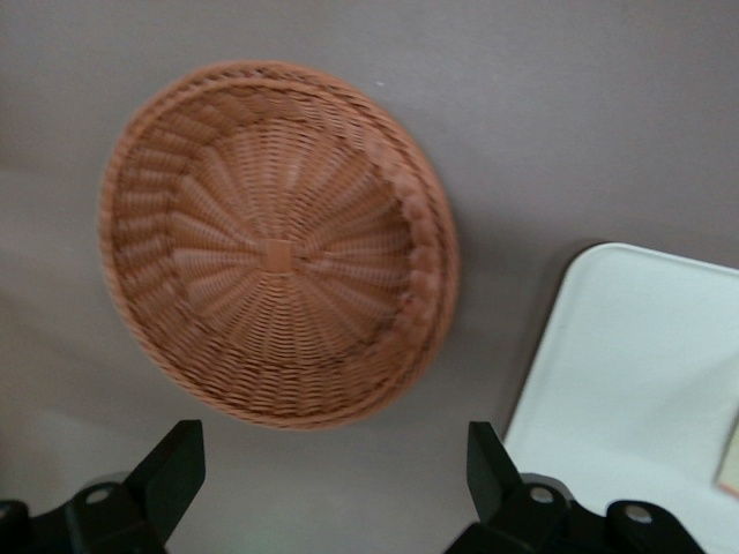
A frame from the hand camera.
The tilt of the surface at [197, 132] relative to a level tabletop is 55°.
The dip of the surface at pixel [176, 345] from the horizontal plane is 59°.
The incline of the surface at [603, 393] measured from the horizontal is 0°.
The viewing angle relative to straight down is 20°.
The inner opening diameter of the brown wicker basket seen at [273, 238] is 274 mm.
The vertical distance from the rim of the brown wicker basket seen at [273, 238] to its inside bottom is 46 mm.
